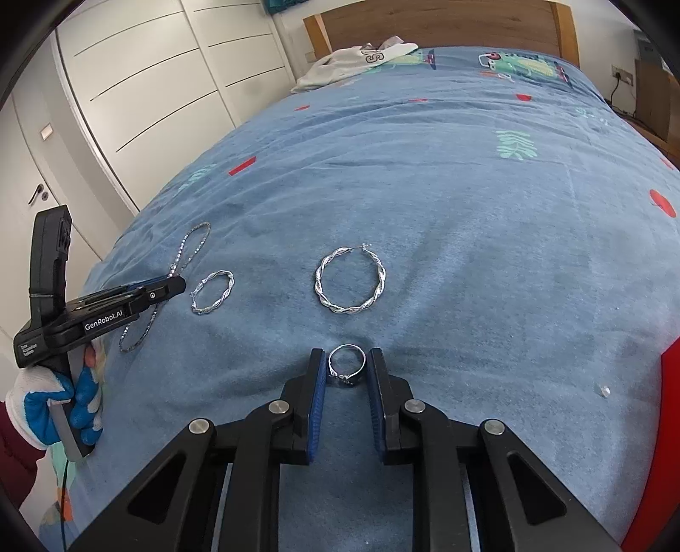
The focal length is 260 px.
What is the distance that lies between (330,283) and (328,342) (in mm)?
35

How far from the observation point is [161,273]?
0.218 metres

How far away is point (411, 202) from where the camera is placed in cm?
16.9

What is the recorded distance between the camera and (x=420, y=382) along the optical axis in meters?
0.097

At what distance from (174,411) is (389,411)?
5.25 inches

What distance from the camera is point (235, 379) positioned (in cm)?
12.4

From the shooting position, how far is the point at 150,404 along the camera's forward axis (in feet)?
0.432

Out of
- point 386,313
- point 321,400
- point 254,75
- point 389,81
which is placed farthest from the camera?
point 254,75

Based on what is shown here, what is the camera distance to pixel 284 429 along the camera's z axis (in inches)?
2.78

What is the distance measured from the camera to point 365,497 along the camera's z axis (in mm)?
74

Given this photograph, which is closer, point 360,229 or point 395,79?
point 360,229

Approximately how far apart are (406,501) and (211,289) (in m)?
0.176

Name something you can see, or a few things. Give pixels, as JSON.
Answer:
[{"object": "small silver ring", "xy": [347, 348]}, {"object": "tiny clear stud", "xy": [604, 390]}, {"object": "necklace", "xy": [194, 242]}]

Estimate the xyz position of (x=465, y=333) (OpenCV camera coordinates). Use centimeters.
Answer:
(5.2, 1.9, 10.4)

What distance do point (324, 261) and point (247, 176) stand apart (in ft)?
0.706

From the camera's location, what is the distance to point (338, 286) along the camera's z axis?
14.1cm

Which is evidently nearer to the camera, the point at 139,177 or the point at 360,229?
the point at 360,229

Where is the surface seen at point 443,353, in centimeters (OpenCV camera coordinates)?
(4.1, 2.7, 10.2)
